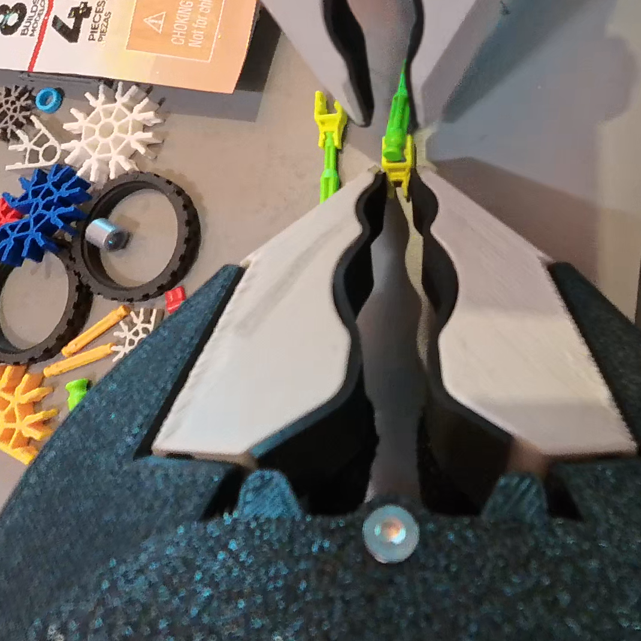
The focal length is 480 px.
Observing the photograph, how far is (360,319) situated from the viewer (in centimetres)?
15.1

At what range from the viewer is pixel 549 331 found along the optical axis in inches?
3.03

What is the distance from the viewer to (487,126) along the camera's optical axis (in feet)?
0.447

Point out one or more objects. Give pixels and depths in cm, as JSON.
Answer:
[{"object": "yellow clip", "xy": [398, 170], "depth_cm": 13.9}, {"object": "grey table", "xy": [256, 141], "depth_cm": 16.4}]

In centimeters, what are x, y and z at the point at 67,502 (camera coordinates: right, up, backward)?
(-2.9, -2.0, -6.9)

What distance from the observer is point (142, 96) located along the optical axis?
179 mm

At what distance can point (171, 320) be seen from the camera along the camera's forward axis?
0.090 metres

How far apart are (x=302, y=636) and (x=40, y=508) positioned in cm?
3.6

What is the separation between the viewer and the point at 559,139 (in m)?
0.128

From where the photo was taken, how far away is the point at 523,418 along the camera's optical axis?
67 mm

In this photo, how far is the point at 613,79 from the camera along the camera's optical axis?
122 millimetres

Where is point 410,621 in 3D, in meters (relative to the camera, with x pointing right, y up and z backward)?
(0.009, -0.027, -0.051)
